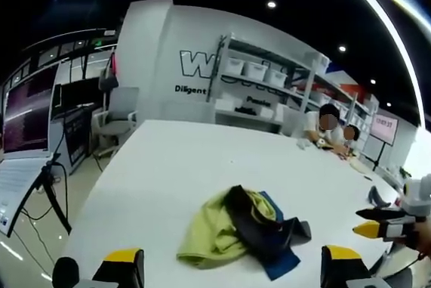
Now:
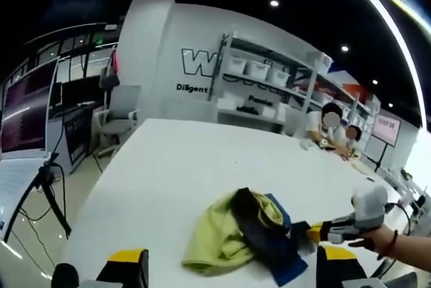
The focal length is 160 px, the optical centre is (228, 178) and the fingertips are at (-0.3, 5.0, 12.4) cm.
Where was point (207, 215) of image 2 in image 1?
[202, 212]
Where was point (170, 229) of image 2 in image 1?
[167, 225]
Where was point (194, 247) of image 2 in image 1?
[189, 241]
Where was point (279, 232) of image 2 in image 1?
[272, 228]
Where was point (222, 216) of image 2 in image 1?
[216, 212]
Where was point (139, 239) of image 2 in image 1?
[137, 235]
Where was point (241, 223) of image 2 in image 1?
[235, 219]
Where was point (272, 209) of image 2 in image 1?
[265, 206]
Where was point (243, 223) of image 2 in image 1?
[237, 219]
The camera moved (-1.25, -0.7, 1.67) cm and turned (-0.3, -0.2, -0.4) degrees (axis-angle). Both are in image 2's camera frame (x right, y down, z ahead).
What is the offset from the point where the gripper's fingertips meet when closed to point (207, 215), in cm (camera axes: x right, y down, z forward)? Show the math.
In image 1: (202, 212)
Lens distortion: small
With the camera's turn undone = (202, 212) rotated by (0.3, 0.2, 0.4) degrees = (202, 211)
Disparity in x = 202 - 207 = -5 px, too small to triangulate
Depth ≈ 33.5 cm
Right of the camera ≈ -4.6 cm
Down from the camera ≈ 8.0 cm
From the fingertips = (right, down, depth) - fingertips = (-4.6, 8.0, 33.5) - (-0.3, 5.0, 12.4) = (-4.3, 3.0, 21.1) cm
Would closing now pinch that exact spot? no
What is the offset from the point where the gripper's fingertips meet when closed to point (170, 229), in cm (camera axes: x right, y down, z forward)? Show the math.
In image 1: (167, 225)
Lens distortion: small
With the camera's turn undone = (167, 225) rotated by (0.3, 0.2, 0.4) degrees = (167, 224)
Disparity in y = 224 - 229 = -5 px, too small to triangulate
Depth ≈ 30.9 cm
Right of the camera ≈ -12.1 cm
Down from the camera ≈ 10.7 cm
From the fingertips = (right, down, depth) - fingertips = (-12.1, 10.7, 30.9) - (-0.3, 5.0, 12.4) = (-11.8, 5.7, 18.5) cm
Would closing now pinch that exact spot? no
